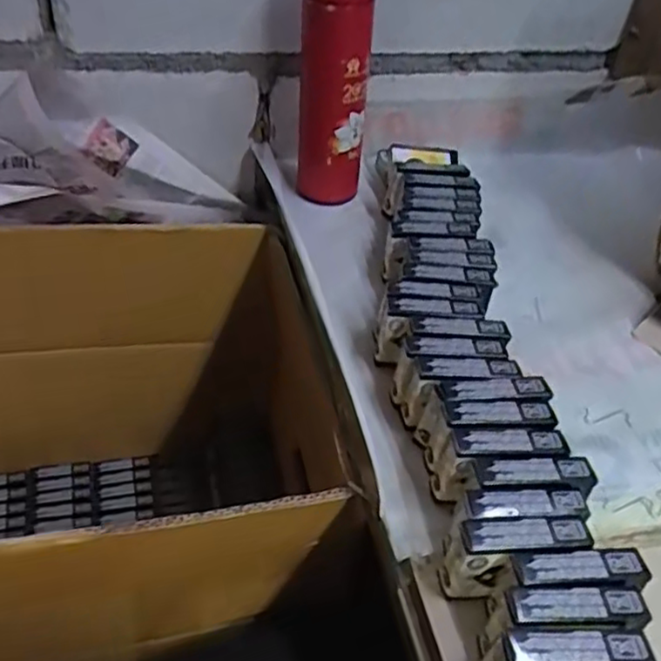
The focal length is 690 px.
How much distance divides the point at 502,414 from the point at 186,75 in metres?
0.472

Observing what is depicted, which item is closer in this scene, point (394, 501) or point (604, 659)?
point (604, 659)

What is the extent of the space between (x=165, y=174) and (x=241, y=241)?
0.127m

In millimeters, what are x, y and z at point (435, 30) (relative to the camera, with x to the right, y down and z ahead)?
(112, -321, 742)

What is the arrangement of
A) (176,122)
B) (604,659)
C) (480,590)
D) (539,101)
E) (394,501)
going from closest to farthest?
(604,659) → (480,590) → (394,501) → (176,122) → (539,101)

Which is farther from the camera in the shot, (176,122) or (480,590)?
(176,122)

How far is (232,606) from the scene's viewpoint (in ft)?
1.781

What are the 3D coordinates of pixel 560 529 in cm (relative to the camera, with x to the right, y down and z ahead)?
(12.6, 10.9, 38.1)

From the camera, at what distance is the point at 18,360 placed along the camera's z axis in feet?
2.419

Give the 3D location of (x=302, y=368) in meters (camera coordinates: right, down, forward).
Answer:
(-0.036, 0.049, 0.889)

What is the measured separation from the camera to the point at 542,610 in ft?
1.126

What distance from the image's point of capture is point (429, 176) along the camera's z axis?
67.8 cm

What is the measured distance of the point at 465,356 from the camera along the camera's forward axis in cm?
47.8

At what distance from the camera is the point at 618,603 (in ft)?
1.152

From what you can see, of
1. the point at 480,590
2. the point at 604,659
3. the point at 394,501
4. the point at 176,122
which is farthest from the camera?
the point at 176,122

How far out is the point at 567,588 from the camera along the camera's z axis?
0.354 metres

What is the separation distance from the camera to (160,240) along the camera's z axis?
26.88 inches

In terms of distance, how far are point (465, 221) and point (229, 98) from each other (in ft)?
0.940

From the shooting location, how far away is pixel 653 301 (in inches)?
25.67

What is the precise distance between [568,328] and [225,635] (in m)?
0.387

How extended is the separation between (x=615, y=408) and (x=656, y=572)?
13.9cm

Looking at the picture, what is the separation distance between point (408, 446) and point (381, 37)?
441 millimetres
